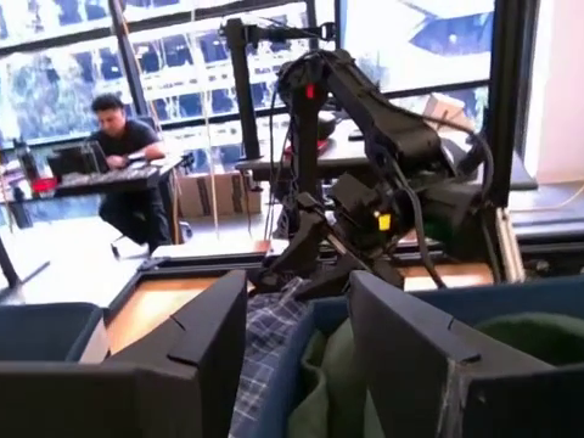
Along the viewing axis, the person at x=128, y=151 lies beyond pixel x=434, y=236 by 239 cm.
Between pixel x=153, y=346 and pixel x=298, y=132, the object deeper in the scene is pixel x=298, y=132.
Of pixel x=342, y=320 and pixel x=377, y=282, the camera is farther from pixel x=342, y=320.
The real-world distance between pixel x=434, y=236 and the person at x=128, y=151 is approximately 280 cm.
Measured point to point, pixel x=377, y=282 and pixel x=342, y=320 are 19 cm apart.
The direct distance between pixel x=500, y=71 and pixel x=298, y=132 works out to 33 cm.
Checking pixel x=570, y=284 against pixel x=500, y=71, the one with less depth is pixel x=570, y=284.
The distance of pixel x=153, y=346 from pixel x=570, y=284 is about 29 cm.
